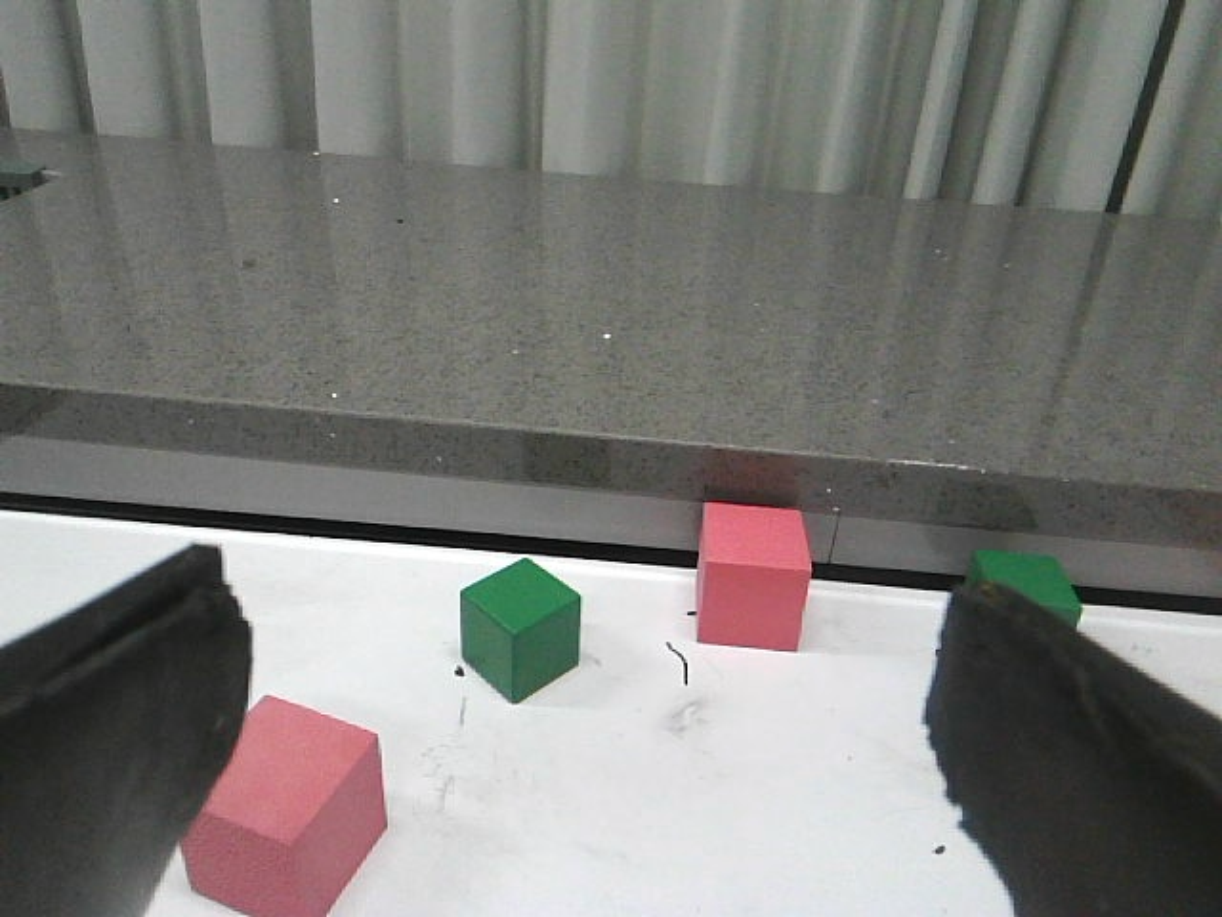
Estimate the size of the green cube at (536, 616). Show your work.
Physical size ≈ 7.2 cm
Endpoints: (467, 661), (575, 592)
Size in the image = √((575 - 467)² + (661 - 592)²) = 128 px
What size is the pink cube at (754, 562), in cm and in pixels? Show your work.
Physical size ≈ 8.1 cm
Endpoints: (747, 644), (760, 507)
Size in the image = √((760 - 747)² + (644 - 507)²) = 138 px
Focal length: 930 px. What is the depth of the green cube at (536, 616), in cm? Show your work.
Depth = focal length × physical size / size in the image = 930 × 7.2 / 128 = 52.3 cm
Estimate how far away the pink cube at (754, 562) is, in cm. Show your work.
Depth = focal length × physical size / size in the image = 930 × 8.1 / 138 = 54.6 cm
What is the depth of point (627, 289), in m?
0.799
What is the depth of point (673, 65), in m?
1.105
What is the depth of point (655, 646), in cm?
54.7
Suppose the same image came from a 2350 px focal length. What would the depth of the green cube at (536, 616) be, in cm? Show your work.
Depth = focal length × physical size / size in the image = 2350 × 7.2 / 128 = 132.2 cm
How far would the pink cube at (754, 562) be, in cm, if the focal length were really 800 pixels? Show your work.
Depth = focal length × physical size / size in the image = 800 × 8.1 / 138 = 47.0 cm
